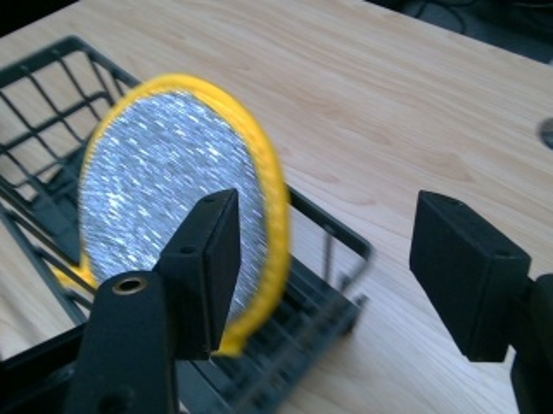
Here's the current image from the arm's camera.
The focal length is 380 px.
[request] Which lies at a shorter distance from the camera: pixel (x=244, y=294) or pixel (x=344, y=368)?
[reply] Closer: pixel (x=244, y=294)
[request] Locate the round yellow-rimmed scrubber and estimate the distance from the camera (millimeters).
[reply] (x=173, y=199), 157 mm
